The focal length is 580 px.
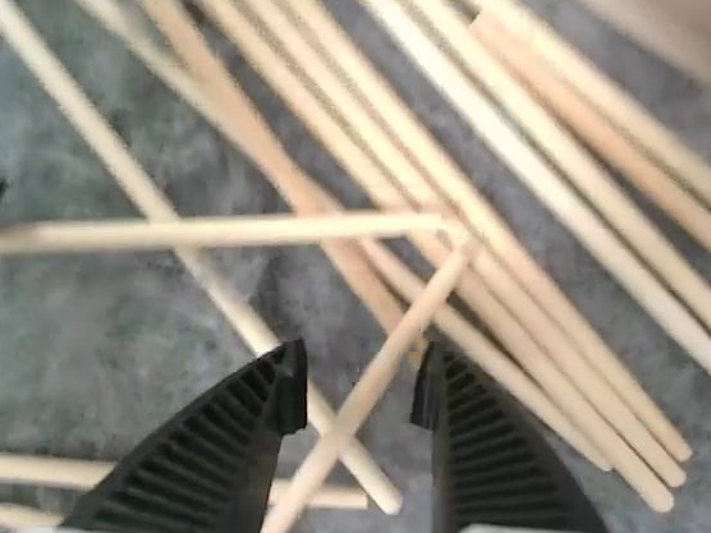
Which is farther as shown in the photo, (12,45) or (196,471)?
(12,45)

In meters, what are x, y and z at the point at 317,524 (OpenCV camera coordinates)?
(-0.009, 0.064, 0.145)

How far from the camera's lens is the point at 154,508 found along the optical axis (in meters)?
0.082

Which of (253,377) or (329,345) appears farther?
(329,345)

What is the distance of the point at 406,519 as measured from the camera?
144 millimetres

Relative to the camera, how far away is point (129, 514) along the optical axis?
80mm

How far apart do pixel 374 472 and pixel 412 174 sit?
0.071 m

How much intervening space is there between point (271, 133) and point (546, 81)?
0.208ft

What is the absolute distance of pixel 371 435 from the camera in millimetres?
142

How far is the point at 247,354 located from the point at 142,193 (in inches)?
1.85

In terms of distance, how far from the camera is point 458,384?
115 millimetres

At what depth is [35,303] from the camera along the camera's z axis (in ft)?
0.482

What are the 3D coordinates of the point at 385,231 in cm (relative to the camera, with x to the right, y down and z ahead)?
(0.7, -0.8, 13.6)

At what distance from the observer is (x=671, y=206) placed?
13.0 centimetres

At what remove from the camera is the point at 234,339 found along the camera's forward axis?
0.470 feet

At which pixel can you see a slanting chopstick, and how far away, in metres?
(377, 375), 0.138 metres

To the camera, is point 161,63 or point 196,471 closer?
point 196,471
